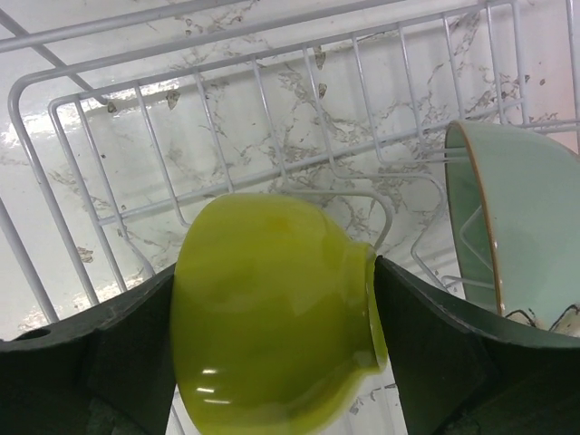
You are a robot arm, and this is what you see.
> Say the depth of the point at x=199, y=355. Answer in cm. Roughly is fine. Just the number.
11
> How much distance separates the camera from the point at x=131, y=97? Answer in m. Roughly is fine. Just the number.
0.20
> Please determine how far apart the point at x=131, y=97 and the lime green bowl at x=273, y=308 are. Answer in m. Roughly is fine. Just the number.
0.15
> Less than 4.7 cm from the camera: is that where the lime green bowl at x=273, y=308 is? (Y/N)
N.
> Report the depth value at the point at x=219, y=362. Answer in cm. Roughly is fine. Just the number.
11
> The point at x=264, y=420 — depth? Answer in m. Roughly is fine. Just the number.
0.11
